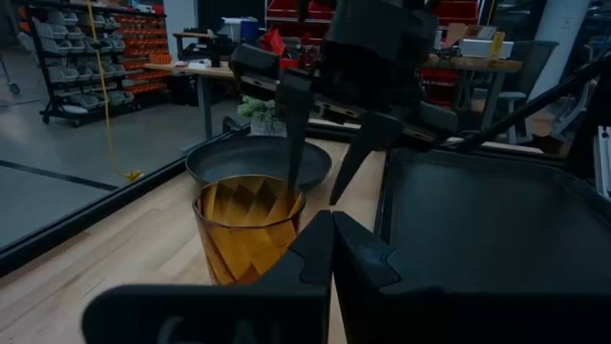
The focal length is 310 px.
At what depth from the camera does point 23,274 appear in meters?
0.309

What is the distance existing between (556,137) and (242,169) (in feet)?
7.817

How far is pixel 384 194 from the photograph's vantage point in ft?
1.600

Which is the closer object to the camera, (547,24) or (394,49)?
(394,49)

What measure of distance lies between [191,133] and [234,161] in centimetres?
321.6

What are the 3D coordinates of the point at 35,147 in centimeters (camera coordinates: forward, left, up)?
(292.1, 260.3, 26.3)

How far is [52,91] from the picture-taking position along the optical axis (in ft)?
11.161

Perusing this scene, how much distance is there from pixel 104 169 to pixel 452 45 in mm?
2922

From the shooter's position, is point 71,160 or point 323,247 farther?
point 71,160

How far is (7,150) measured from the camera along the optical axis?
2811mm

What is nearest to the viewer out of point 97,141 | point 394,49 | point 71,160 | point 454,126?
point 394,49

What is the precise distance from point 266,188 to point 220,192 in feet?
0.134

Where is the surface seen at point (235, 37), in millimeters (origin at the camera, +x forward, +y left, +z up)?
(3047, 721, 1360)

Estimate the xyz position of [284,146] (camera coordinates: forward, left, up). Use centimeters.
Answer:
(65.9, 5.1, 6.1)

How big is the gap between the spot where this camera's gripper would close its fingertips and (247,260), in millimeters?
133

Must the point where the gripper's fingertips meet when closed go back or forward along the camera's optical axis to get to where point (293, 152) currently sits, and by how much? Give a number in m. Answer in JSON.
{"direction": "forward", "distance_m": 0.135}

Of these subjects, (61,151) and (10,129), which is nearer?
(61,151)

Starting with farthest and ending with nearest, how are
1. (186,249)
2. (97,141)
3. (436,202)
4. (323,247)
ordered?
(97,141) → (436,202) → (186,249) → (323,247)

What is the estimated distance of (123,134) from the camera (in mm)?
3422

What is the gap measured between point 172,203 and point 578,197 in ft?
2.215

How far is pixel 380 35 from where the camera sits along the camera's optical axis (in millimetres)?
193

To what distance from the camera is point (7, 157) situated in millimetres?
2679

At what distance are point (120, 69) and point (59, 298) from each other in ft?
14.542

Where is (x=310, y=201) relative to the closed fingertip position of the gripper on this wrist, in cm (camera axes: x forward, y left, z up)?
(38.0, 0.6, -2.2)

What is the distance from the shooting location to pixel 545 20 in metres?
3.330

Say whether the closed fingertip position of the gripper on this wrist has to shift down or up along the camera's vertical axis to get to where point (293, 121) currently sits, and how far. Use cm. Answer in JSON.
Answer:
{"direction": "up", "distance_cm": 6.1}

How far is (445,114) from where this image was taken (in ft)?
0.783
